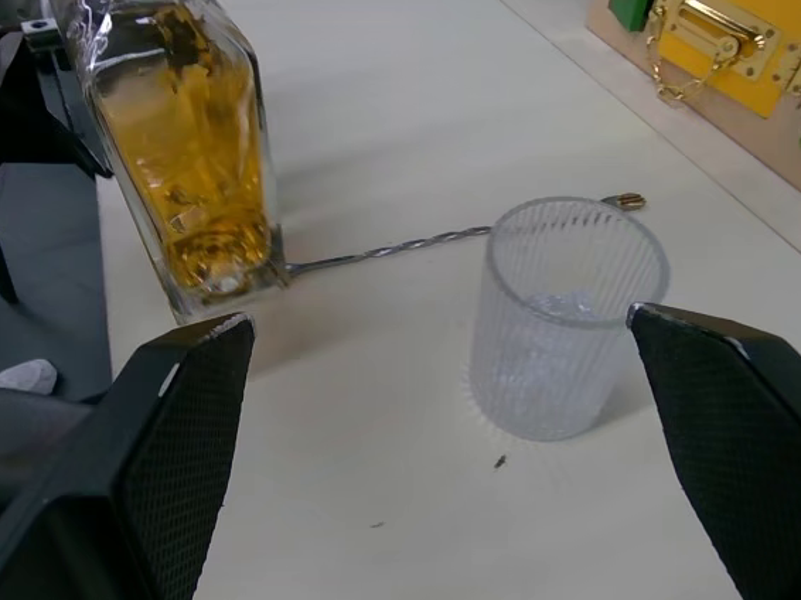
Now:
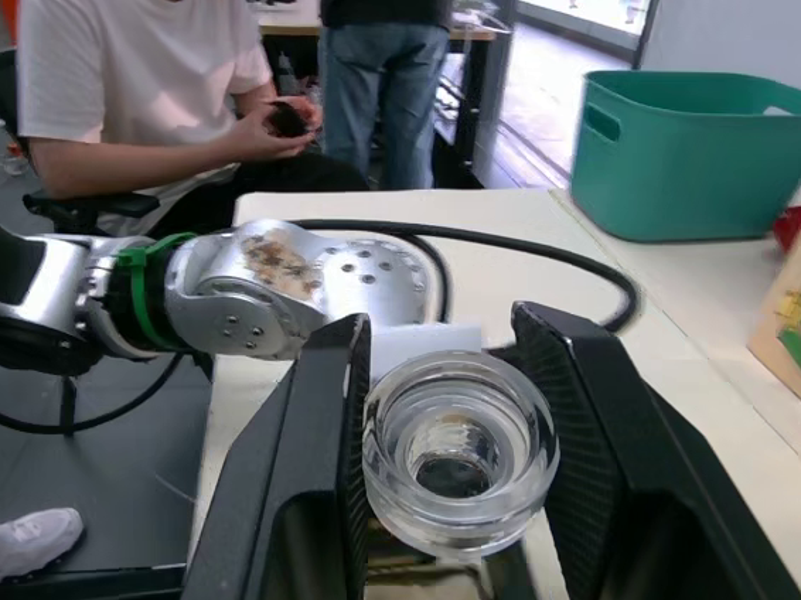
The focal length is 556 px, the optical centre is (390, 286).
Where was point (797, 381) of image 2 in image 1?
[623, 42]
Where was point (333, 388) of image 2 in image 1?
on the gripper
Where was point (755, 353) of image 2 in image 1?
[592, 29]
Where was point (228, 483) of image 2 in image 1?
on the gripper
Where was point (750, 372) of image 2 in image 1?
[588, 47]
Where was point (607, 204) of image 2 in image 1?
out of view
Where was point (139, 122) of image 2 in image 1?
out of view
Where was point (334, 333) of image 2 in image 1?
on the gripper
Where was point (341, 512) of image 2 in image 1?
on the gripper
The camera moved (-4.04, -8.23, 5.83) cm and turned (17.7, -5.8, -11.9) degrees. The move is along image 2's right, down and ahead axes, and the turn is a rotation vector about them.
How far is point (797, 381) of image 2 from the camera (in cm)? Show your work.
Match in image 1: (623, 42)
Lens distortion: too large to triangulate
Estimated depth ≈ 41.0 cm
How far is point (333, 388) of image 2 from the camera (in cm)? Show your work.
Match in image 1: it moves with the camera, so can't triangulate
Estimated depth ≈ 7.3 cm
